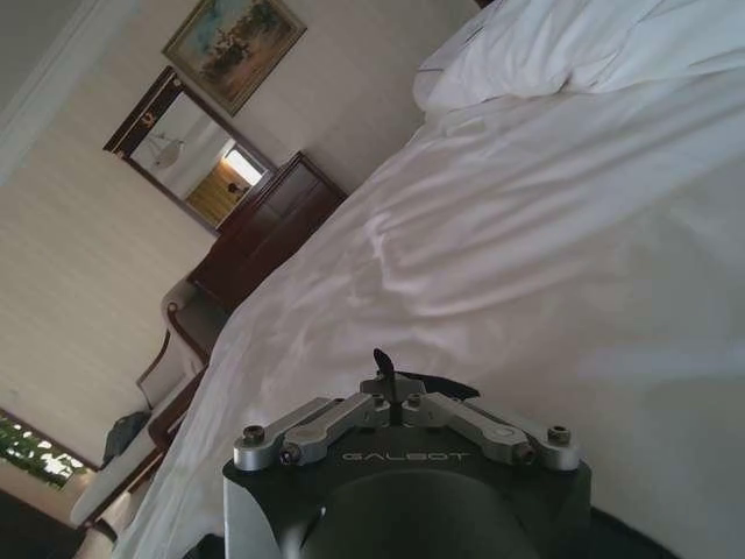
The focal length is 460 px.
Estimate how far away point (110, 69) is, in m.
3.103
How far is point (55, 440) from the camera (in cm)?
387.9
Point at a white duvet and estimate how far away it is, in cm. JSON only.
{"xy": [544, 253], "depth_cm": 38.5}
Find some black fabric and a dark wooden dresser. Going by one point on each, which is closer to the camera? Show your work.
Black fabric: pixel (125, 430), depth ~ 337.9 cm
Dark wooden dresser: pixel (277, 218), depth ~ 303.8 cm
Comparison: 303.8 < 337.9
Answer: dark wooden dresser
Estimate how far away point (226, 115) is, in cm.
323.5
